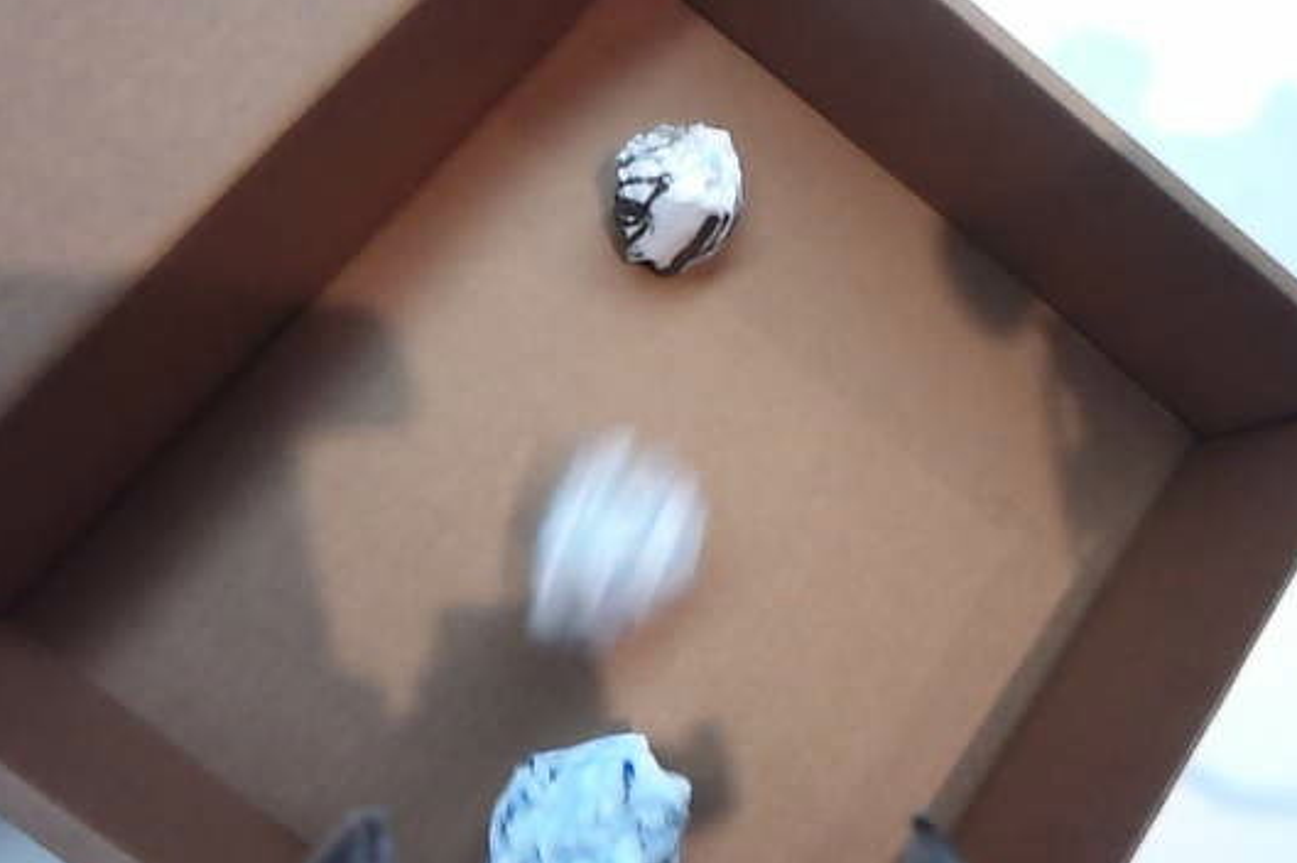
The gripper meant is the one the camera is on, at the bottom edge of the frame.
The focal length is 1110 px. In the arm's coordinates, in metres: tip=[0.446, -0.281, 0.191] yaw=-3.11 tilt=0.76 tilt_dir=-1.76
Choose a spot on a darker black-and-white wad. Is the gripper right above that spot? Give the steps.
Darker black-and-white wad: at (677, 197)
Spot straight below the gripper: (569, 751)
Error right in the picture ≈ 0.016 m
Error up in the picture ≈ 0.113 m
Picture right, in the arm's axes = (cos(yaw), sin(yaw)) = (cos(-3.11), sin(-3.11)) = (-1.000, -0.032)
Picture up, in the arm's axes = (-sin(yaw), cos(yaw)) = (0.032, -1.000)
Move = error right × picture right + error up × picture up = 0.016 × (-1.000, -0.032) + 0.113 × (0.032, -1.000) = (-0.012, -0.114) m
Target = tip + move = (0.446, -0.281) + (-0.012, -0.114) = (0.434, -0.395) m
Distance to move = √((-0.012)² + (-0.114)²) = 0.115 m
Lined up (within 0.02 m)? 0.115 ≥ 0.02, so no
